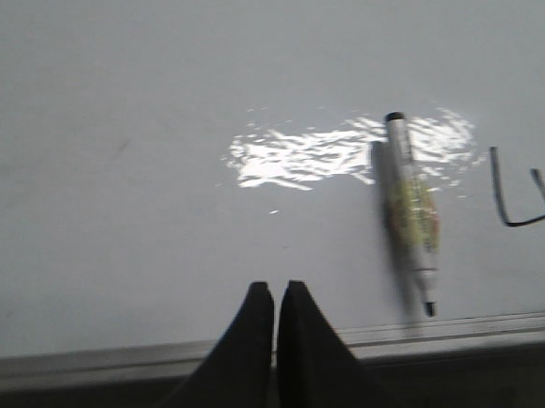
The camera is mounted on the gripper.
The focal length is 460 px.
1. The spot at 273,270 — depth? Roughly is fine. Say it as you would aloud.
Two hundred eighty-nine millimetres.
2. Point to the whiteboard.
118,183
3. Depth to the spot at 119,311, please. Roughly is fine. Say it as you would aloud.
Two hundred seventy-six millimetres.
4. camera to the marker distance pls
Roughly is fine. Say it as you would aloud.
Two hundred eighty millimetres.
